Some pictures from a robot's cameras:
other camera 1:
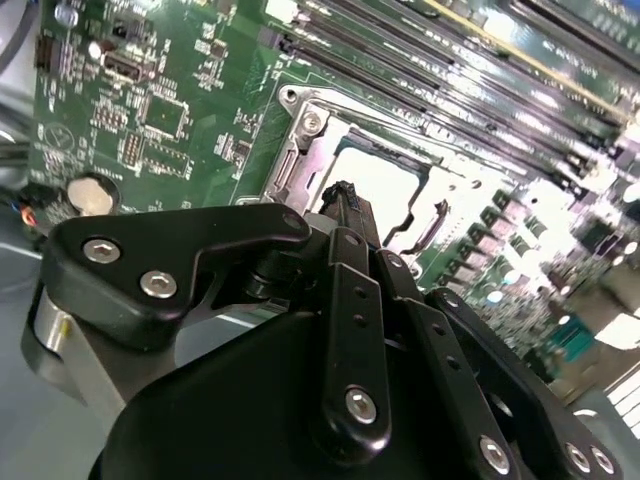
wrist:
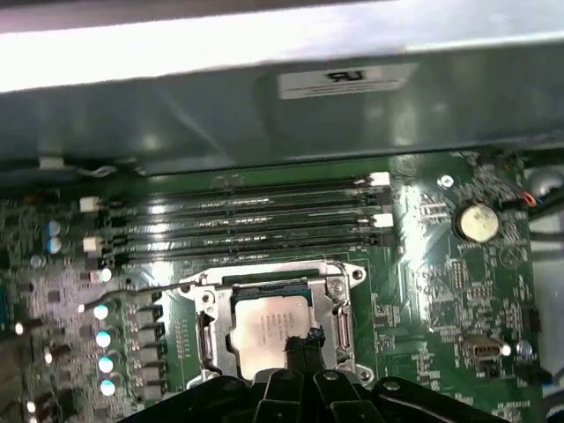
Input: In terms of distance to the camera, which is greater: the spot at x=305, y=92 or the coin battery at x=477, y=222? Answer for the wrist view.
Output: The coin battery at x=477, y=222
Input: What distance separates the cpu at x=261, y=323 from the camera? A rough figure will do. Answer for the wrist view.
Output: 18 centimeters
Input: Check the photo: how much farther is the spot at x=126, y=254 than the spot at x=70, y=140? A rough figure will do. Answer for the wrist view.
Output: 7 centimeters
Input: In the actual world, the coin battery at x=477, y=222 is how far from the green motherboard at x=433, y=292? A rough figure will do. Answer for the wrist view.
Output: 4 centimeters
